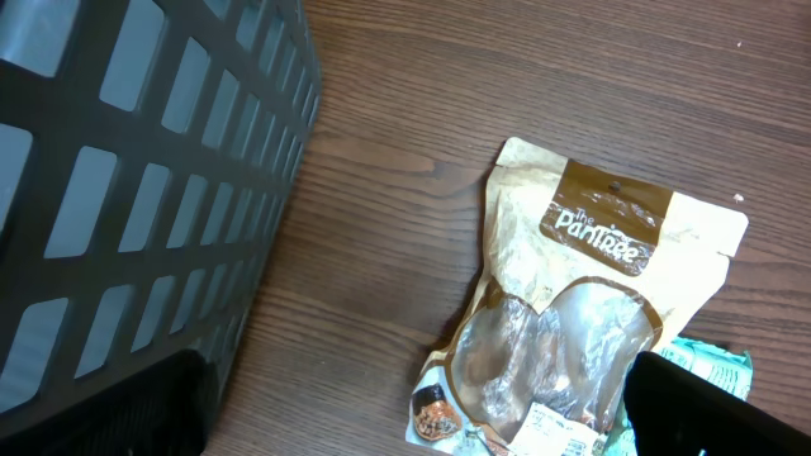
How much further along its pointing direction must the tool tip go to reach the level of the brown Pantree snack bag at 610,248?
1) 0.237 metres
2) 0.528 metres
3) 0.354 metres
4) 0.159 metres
4
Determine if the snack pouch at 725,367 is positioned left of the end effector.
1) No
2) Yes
1
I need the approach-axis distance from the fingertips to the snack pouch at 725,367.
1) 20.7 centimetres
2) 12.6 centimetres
2
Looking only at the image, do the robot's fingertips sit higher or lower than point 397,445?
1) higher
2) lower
1
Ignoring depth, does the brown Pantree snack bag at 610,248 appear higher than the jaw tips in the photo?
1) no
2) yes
2
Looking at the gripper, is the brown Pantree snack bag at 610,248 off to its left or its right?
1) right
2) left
1
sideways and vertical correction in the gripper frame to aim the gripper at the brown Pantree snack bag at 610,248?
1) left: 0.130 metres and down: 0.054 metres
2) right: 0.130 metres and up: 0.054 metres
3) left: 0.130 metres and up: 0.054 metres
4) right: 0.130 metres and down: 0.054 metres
4
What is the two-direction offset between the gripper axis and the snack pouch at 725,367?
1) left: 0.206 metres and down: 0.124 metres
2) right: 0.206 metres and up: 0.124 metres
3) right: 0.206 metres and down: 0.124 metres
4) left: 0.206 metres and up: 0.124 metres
3
